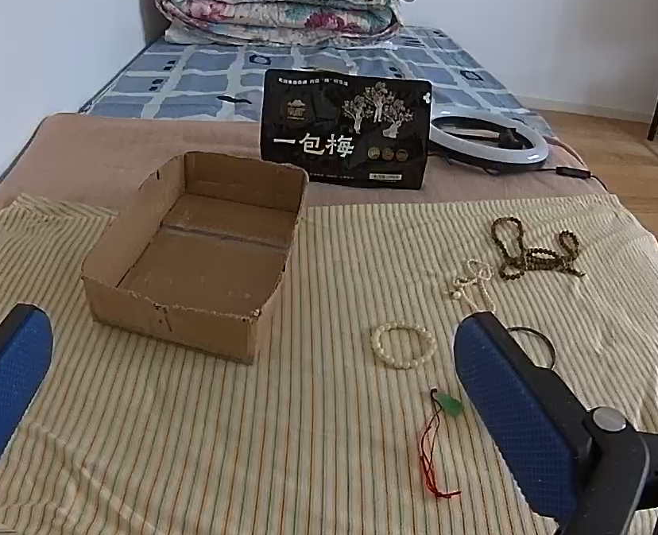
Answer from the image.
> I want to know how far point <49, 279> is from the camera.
That's 0.459 m.
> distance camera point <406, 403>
Somewhere near 0.413 m.
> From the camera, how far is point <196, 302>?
0.468 m.
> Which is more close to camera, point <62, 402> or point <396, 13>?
Closer: point <62, 402>
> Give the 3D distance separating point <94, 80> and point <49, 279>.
0.664 m
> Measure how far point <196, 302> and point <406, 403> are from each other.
Roughly 0.220 m.
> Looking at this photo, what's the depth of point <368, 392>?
Approximately 0.419 m.
